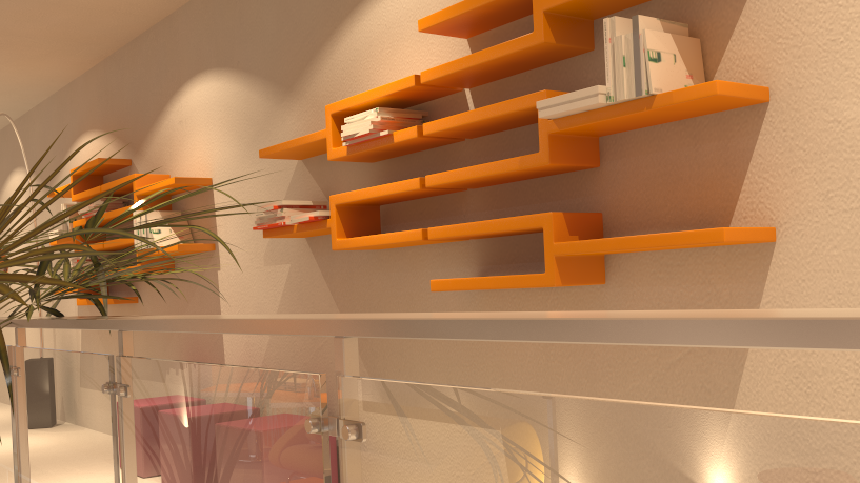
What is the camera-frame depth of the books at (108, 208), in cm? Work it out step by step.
Edge pixels: (83, 209), (126, 206)
Actual size across the view ~ 27.9 cm
Size in pixels = sqrt((126 - 83)**2 + (209 - 206)**2) = 43 px
Focal length ~ 930 px
Depth = focal length * actual size / size in pixels = 930 * 27.9 / 43 = 603.4 cm
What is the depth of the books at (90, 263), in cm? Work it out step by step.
Edge pixels: (71, 264), (113, 265)
Actual size across the view ~ 28.3 cm
Size in pixels = sqrt((113 - 71)**2 + (265 - 264)**2) = 42 px
Depth = focal length * actual size / size in pixels = 930 * 28.3 / 42 = 626.6 cm
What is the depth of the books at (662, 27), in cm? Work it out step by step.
Edge pixels: (644, 15), (644, 93)
Actual size across the view ~ 20.9 cm
Size in pixels = 93 - 15 = 78 px
Depth = focal length * actual size / size in pixels = 930 * 20.9 / 78 = 249.2 cm
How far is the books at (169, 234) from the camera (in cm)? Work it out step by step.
Edge pixels: (151, 239), (192, 233)
Actual size across the view ~ 23.7 cm
Size in pixels = sqrt((192 - 151)**2 + (239 - 233)**2) = 41 px
Depth = focal length * actual size / size in pixels = 930 * 23.7 / 41 = 537.6 cm
